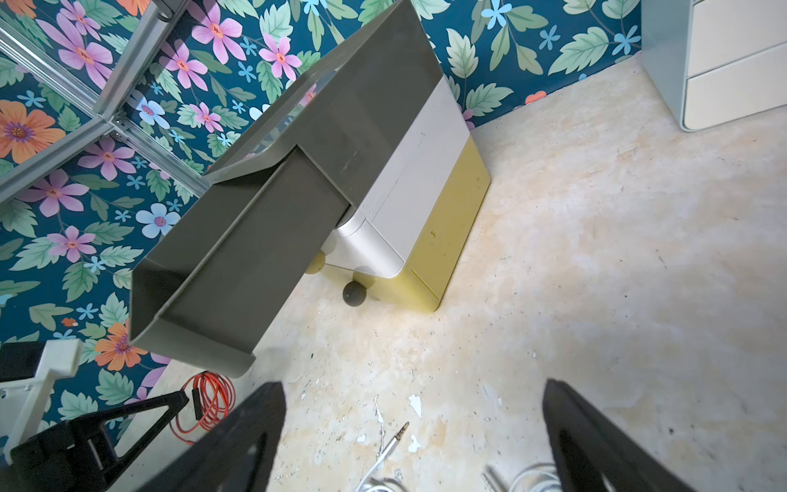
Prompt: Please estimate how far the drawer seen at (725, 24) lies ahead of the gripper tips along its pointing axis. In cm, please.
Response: 18.8 cm

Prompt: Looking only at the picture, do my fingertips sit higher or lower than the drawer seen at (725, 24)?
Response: Lower

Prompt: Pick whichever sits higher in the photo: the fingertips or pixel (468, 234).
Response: Pixel (468, 234)

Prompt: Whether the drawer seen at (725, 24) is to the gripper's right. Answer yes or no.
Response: Yes

